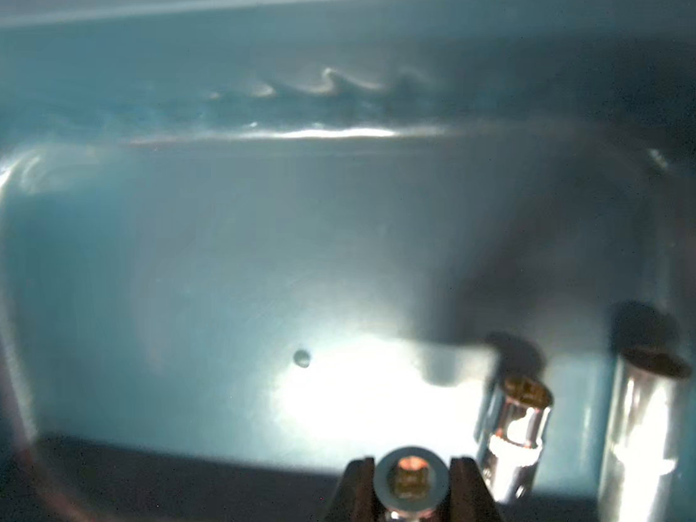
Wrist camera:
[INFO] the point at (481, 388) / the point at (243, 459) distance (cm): 8.6
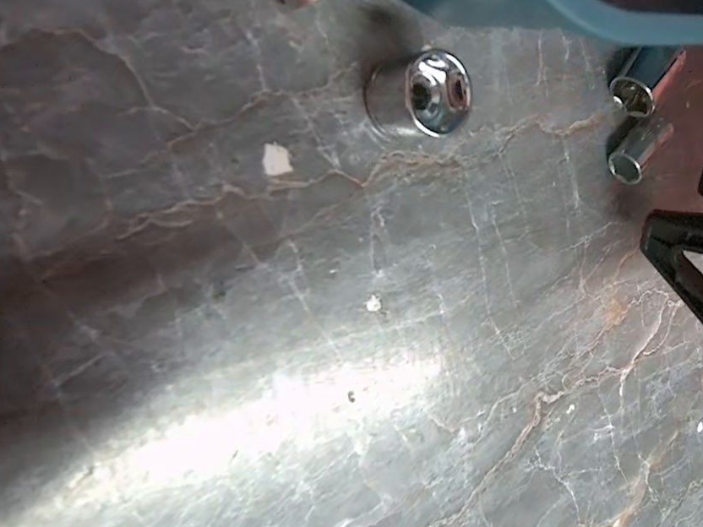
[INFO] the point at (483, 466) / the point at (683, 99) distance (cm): 15.8
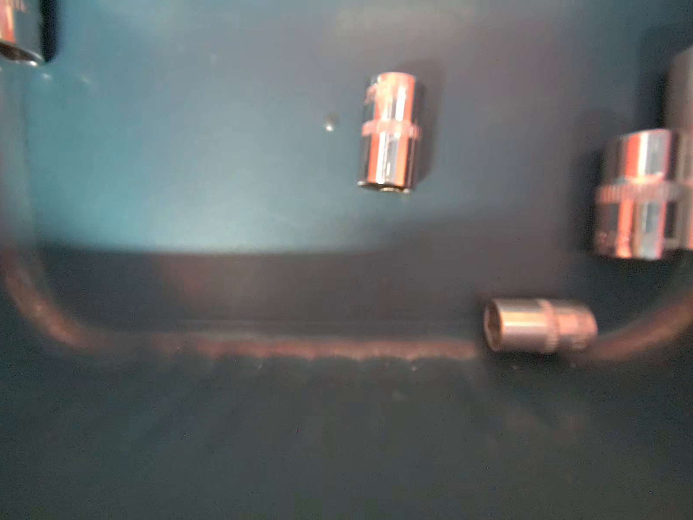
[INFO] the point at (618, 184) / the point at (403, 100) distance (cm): 6.0
